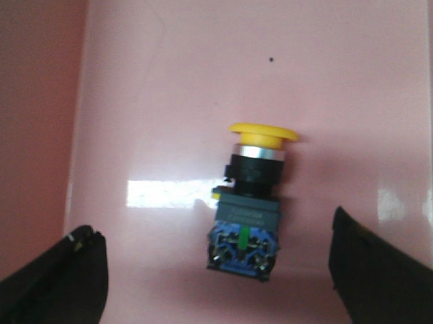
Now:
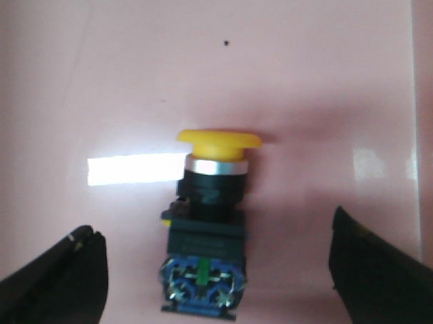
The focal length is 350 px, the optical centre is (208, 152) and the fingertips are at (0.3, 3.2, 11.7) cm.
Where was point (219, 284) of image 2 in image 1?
[256, 250]
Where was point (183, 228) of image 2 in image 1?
[229, 202]
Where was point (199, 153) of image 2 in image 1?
[245, 140]
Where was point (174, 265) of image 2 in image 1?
[220, 231]
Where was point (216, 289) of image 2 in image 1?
[253, 254]
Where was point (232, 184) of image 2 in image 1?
[271, 168]
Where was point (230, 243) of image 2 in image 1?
[268, 215]
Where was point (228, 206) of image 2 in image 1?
[267, 187]
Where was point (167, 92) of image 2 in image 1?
[220, 96]
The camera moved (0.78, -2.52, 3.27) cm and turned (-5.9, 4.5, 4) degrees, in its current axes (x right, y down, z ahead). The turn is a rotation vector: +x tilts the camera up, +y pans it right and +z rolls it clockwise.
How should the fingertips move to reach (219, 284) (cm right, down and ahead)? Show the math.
Same point in image 1: (256, 250)
Lens distortion: small
Corrected for the turn = (256, 250) rotated by (5.9, -4.5, -4) degrees = (233, 209)
Shift in y = 209 − 284 = -75 px
Pixels from centre = 209 − 152 = 57 px
Depth = (focal length × move down − pixels from centre × move ahead) / shift = (350 × (-2.52) − 57 × 3.27) / (-75) = (-882 − 186.39) / (-75) = -1068.39 / (-75) = 14.2 cm
Right of the camera = (x − centre x) × depth / focal length = (219 − 208) × 14.2 / 350 = 0.4 cm
Down from the camera = (y − centre y) × depth / focal length = (284 − 152) × 14.2 / 350 = 5.4 cm
Offset = (right, down, depth) − fingertips = (0.4, 5.4, 14.2) − (0.3, 3.2, 11.7) = (0.1, 2.2, 2.5) cm
Between the fingers? no
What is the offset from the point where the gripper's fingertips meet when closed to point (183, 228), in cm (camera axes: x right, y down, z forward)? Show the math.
Same point in image 1: (229, 202)
Lens distortion: small
Corrected for the turn = (229, 202) rotated by (5.9, -4.5, -4) degrees = (204, 165)
Shift in y = 165 − 228 = -63 px
Pixels from centre = 165 − 152 = 13 px
Depth = (focal length × move down − pixels from centre × move ahead) / shift = (350 × (-2.52) − 13 × 3.27) / (-63) = (-882 − 42.51) / (-63) = -924.51 / (-63) = 14.7 cm
Right of the camera = (x − centre x) × depth / focal length = (183 − 208) × 14.7 / 350 = -1.1 cm
Down from the camera = (y − centre y) × depth / focal length = (228 − 152) × 14.7 / 350 = 3.2 cm
Offset = (right, down, depth) − fingertips = (-1.1, 3.2, 14.7) − (0.3, 3.2, 11.7) = (-1.4, 0.0, 3.0) cm
Between the fingers? no
